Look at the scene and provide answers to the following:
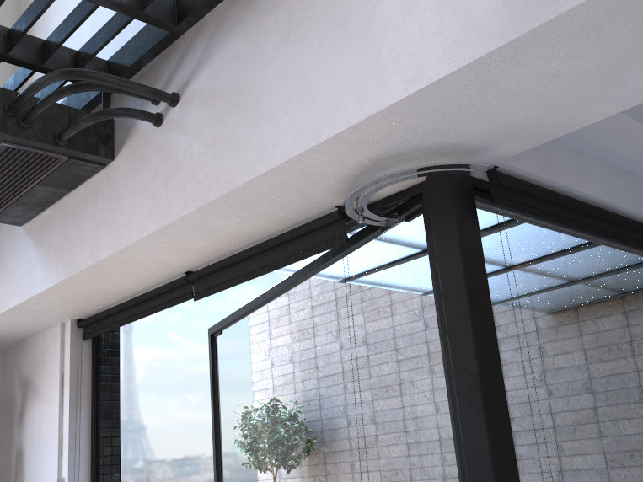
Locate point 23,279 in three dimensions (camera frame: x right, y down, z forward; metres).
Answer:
(-1.52, 0.19, 3.76)

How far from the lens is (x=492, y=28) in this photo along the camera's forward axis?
183cm

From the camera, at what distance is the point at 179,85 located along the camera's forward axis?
2886 millimetres

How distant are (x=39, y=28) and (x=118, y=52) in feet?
1.11

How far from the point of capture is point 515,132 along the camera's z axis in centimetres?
229

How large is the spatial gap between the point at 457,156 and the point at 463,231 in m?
0.25

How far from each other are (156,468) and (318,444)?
39.5 metres

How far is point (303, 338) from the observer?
3.48 m

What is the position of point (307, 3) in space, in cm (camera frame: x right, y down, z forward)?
(-5, -76, 237)

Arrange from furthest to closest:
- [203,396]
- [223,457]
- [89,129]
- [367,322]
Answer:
[203,396]
[223,457]
[89,129]
[367,322]

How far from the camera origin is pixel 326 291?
10.8 ft

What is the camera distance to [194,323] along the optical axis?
42901 mm

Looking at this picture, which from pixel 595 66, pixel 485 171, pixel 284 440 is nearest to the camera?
pixel 595 66

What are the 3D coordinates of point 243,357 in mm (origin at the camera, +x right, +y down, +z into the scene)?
(-438, 651, 4161)

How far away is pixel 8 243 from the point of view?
3.98 meters

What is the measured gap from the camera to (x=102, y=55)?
326 cm

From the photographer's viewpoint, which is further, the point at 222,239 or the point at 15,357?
the point at 15,357

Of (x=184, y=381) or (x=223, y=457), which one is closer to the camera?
(x=223, y=457)

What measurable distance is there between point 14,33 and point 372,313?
179 centimetres

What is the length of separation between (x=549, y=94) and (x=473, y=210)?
577 mm

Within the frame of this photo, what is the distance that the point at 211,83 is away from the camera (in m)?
2.72

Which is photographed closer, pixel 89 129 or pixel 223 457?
pixel 89 129

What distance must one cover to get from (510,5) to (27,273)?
283cm
